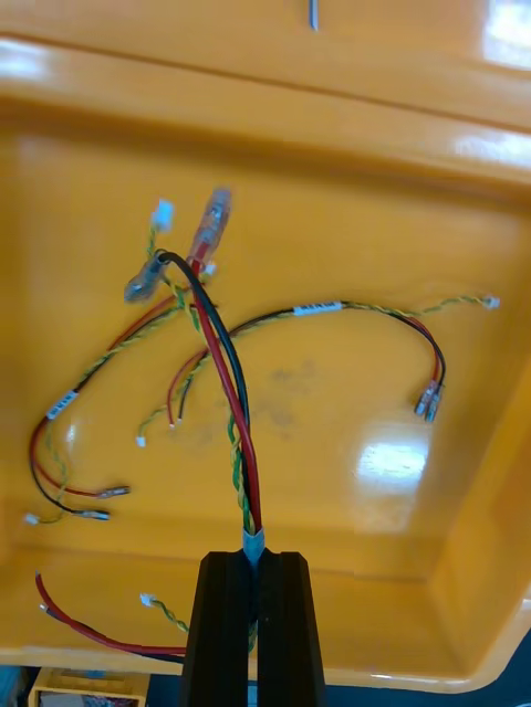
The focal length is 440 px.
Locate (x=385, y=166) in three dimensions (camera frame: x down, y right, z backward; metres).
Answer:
(-0.076, 0.053, -0.177)

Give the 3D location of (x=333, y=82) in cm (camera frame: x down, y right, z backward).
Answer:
(-8.0, 2.3, -12.8)

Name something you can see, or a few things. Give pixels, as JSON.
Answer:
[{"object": "loose cables", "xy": [368, 307]}]

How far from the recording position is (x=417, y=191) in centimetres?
20.1

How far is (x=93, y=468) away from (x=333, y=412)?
0.149 m

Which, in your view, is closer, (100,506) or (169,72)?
(169,72)

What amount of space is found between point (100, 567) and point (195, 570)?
0.208 ft

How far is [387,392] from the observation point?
24.8 cm

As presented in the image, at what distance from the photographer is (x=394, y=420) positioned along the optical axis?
10.10 inches

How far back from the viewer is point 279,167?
0.641 ft

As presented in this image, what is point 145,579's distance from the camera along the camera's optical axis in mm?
288

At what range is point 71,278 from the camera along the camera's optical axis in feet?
0.706

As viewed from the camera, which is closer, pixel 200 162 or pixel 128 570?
pixel 200 162

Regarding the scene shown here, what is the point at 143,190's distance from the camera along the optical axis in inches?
7.80

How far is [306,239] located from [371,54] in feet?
0.296

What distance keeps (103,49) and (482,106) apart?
0.373 feet

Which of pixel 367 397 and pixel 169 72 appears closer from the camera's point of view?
pixel 169 72

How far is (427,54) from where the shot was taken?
4.96 inches
